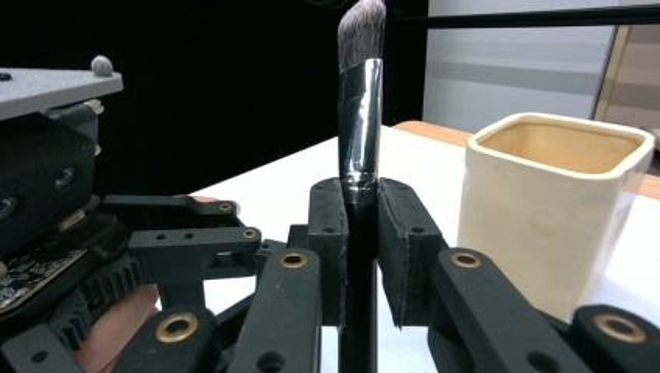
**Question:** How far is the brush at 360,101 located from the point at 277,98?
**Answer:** ~1084 mm

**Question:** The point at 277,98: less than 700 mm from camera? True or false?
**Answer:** False

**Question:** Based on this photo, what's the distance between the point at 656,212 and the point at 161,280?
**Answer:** ~394 mm

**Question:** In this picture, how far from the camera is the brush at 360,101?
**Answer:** ~92 mm

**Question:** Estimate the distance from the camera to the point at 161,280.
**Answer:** ~130 mm

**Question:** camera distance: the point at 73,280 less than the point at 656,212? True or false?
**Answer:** True

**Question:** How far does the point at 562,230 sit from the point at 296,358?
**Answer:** ~186 mm

